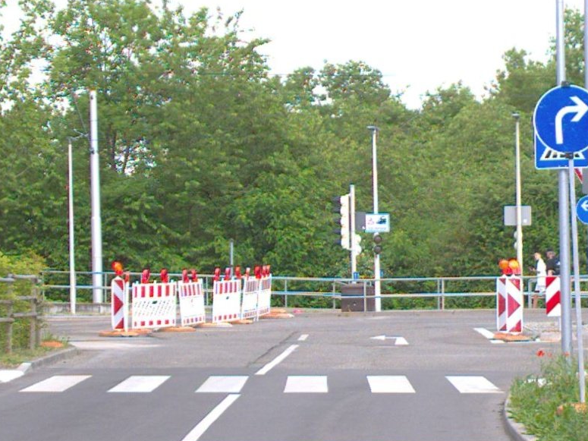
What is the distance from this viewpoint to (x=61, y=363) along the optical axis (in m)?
36.6

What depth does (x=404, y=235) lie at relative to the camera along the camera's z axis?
72.5 m

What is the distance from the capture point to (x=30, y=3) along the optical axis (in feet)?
131

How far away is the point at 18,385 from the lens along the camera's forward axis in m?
31.3

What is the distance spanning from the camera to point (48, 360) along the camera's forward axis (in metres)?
36.4
